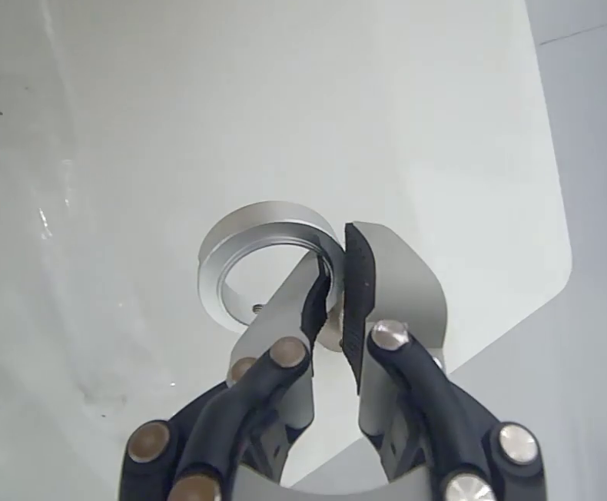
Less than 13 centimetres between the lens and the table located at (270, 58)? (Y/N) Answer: N
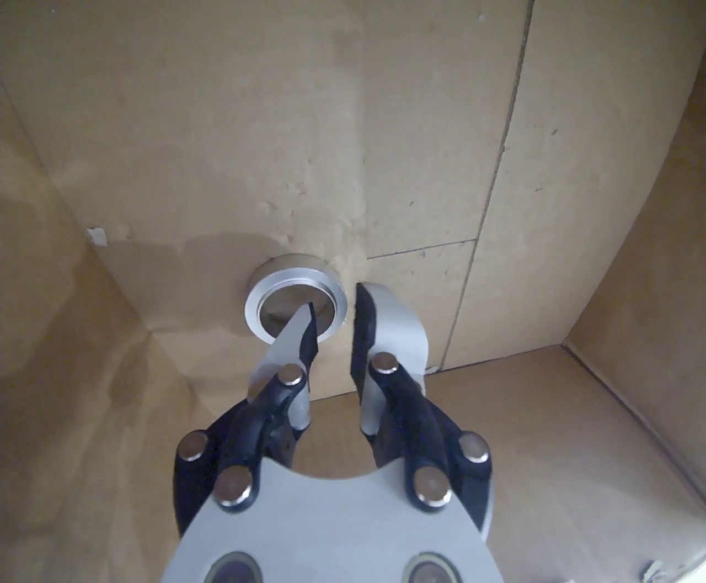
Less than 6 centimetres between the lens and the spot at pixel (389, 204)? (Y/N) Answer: N
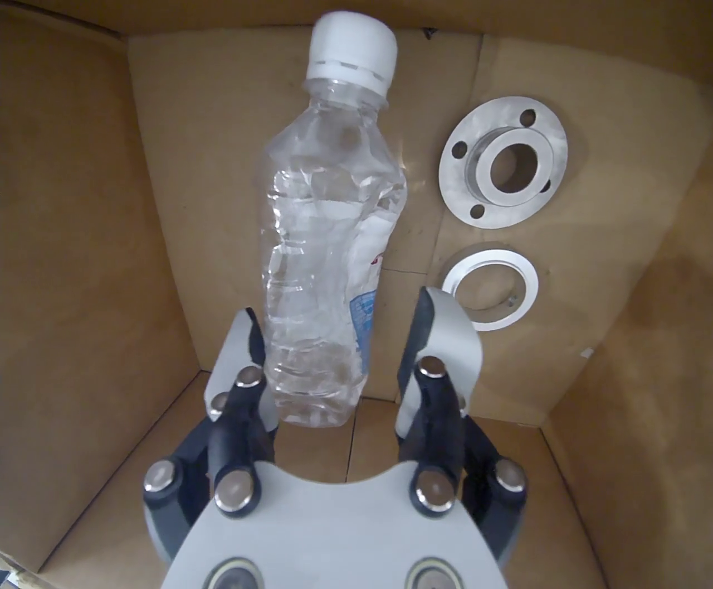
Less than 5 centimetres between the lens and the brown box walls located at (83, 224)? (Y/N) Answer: N
